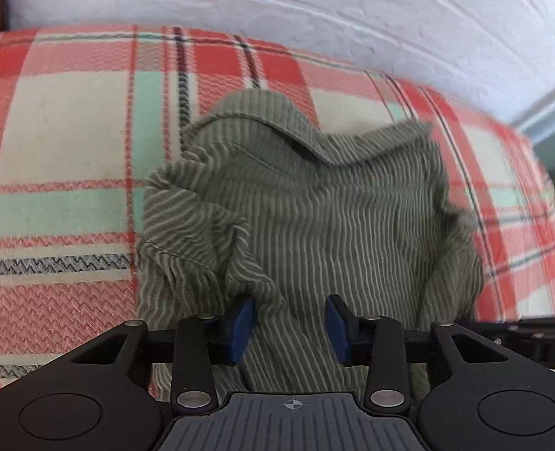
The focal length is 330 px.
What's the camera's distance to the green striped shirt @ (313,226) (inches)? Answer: 7.1 inches
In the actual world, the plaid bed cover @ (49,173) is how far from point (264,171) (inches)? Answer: 4.6 inches
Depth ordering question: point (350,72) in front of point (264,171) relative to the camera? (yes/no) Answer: no
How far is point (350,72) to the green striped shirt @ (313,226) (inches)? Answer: 6.6 inches
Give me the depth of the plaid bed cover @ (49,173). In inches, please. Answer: 5.5 inches
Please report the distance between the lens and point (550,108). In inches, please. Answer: 18.1 inches
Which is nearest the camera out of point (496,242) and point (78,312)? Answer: point (78,312)
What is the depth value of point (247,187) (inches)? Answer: 6.3 inches
